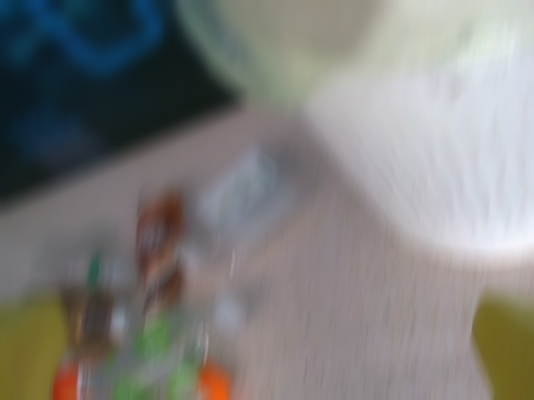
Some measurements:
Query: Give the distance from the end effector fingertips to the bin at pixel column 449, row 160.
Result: 16.6 cm
